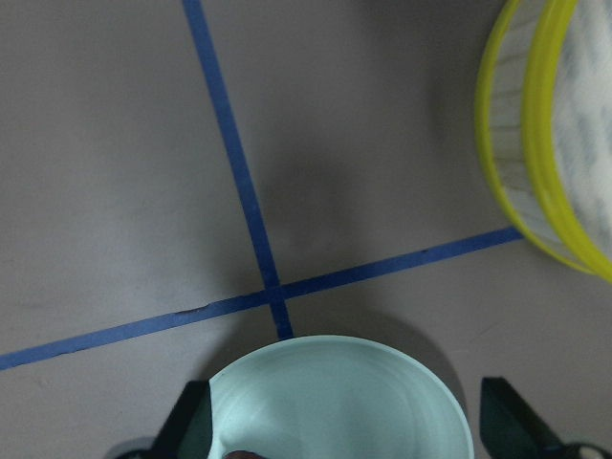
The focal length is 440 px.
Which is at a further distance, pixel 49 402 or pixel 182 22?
pixel 49 402

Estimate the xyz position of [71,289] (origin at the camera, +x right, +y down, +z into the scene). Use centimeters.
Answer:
(-14.6, 3.7, 27.1)

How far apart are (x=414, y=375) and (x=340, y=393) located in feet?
0.166

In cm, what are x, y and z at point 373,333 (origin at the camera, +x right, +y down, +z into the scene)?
(4.2, 6.9, 29.1)

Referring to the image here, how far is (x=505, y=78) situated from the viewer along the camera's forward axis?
0.785 feet

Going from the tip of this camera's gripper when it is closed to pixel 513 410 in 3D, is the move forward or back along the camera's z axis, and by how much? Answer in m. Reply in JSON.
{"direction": "back", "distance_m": 0.038}

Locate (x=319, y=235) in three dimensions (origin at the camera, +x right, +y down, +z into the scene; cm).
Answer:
(0.6, 0.4, 27.4)

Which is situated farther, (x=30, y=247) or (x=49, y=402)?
(x=49, y=402)

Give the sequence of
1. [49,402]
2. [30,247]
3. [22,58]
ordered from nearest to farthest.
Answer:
1. [22,58]
2. [30,247]
3. [49,402]

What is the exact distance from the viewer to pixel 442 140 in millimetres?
267

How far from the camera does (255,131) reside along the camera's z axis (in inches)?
10.16

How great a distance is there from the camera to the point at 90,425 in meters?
0.291

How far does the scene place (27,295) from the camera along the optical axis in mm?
269

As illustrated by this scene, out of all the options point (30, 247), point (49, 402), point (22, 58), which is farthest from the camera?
point (49, 402)

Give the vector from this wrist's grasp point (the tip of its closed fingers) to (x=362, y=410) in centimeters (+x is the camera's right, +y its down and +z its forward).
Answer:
(2.4, 6.5, 13.9)

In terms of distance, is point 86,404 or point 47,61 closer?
point 47,61

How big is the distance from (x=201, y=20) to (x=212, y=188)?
0.306 ft

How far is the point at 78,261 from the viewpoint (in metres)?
0.267

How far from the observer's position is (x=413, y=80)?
0.847 feet

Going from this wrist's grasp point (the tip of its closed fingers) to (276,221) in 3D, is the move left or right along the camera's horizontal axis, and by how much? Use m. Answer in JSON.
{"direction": "left", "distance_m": 0.032}

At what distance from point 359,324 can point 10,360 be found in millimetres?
222

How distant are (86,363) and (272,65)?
0.218 m

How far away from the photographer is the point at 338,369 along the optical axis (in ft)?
0.954

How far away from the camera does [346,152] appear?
0.264 m

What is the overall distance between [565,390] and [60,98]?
376 millimetres

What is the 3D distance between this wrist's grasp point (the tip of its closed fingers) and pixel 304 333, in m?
0.128
